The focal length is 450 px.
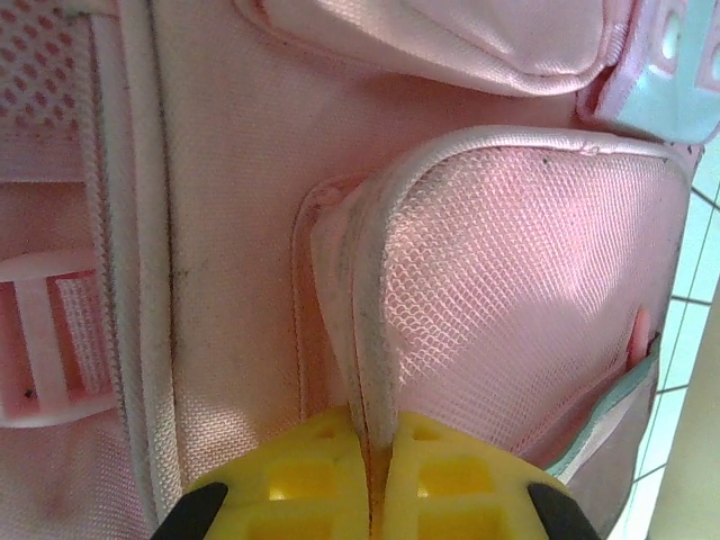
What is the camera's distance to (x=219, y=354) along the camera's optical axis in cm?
9.6

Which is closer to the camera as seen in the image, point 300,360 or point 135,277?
point 135,277

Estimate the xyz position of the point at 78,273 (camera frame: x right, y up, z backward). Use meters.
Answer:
(-0.053, 0.000, -0.084)

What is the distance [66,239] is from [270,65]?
0.052 m

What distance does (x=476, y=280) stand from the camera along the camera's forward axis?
0.335 ft

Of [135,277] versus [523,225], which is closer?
[135,277]

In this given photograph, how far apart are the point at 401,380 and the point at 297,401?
3.5 centimetres

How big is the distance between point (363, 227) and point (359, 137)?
0.121 feet

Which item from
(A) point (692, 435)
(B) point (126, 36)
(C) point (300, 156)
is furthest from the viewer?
(A) point (692, 435)

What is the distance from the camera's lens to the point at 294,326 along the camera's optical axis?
0.353 feet

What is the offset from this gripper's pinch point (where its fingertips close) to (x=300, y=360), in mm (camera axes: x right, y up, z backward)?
(-16, 12, -16)

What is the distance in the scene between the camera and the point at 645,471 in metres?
0.488

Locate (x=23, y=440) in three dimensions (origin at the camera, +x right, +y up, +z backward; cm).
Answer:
(-6.5, -3.3, -8.5)

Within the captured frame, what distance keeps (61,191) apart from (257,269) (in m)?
0.040

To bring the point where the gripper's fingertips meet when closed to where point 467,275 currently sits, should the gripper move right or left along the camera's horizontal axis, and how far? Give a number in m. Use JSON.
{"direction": "right", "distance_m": 0.023}

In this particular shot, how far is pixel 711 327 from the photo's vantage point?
540 millimetres

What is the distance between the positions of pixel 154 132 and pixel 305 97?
0.034 meters

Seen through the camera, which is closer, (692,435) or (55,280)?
(55,280)

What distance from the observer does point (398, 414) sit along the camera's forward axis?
3.36 inches

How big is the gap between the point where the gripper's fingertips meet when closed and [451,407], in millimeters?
24

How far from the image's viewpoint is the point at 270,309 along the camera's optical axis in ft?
0.337

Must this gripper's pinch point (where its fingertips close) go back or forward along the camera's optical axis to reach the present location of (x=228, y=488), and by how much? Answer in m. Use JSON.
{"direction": "back", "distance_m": 0.031}

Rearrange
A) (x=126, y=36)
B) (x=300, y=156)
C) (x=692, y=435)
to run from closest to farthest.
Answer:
(x=126, y=36)
(x=300, y=156)
(x=692, y=435)

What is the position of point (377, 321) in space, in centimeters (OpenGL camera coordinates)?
(0.3, -0.9, -8.0)

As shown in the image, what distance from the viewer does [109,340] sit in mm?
85

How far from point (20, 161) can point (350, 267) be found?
6.0 cm

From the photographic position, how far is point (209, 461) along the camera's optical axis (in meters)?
0.098
